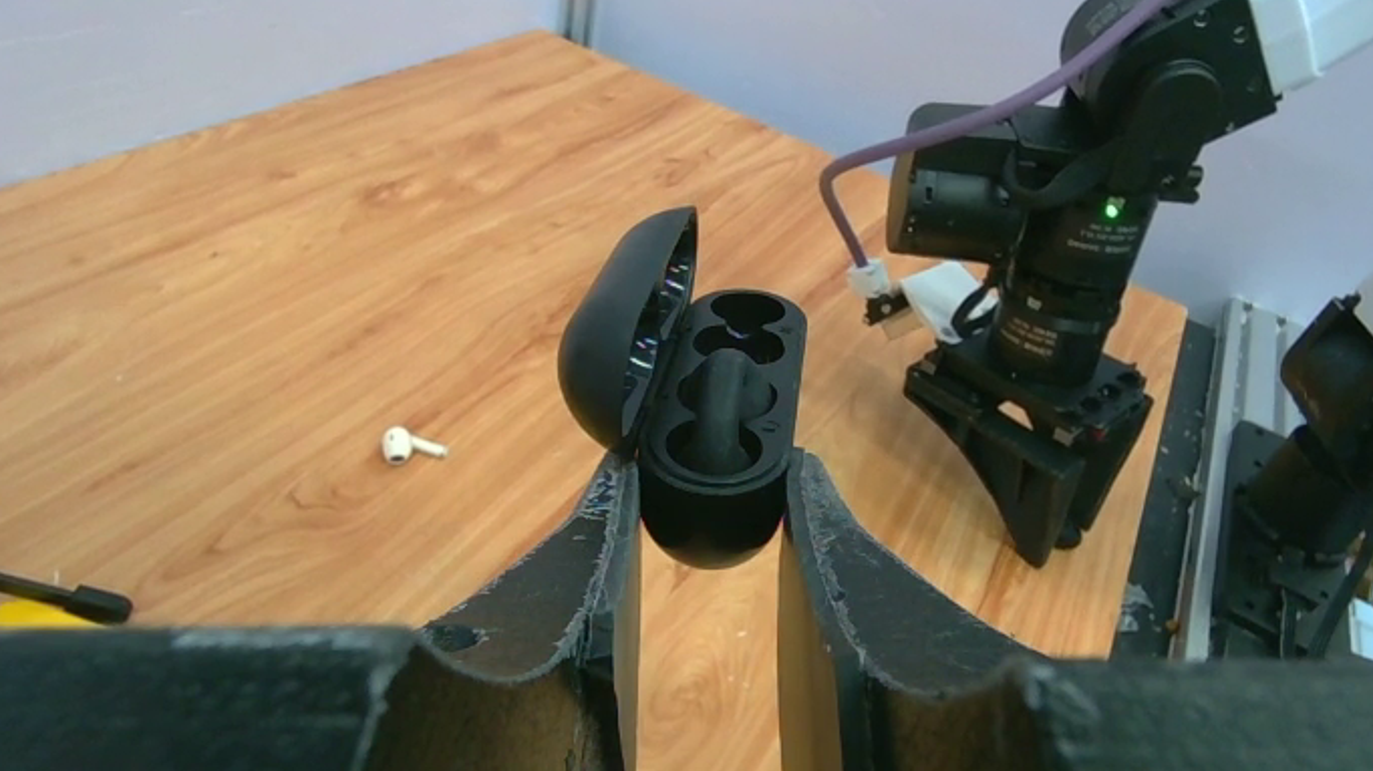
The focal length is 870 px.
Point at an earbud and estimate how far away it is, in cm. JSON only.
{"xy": [399, 445], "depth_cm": 44.0}
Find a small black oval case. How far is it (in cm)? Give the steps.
Pixel: (677, 365)
Edge pixels: (588, 295), (783, 478)
Apparent span = sqrt((783 - 588)**2 + (478 - 295)**2) = 267 px
True span ~ 4.0 cm
Distance from the camera = focal length * true span / apparent span = 870 * 4.0 / 267 = 13.0 cm
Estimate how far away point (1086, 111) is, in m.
0.375
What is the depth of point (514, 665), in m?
0.064
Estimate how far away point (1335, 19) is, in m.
0.331
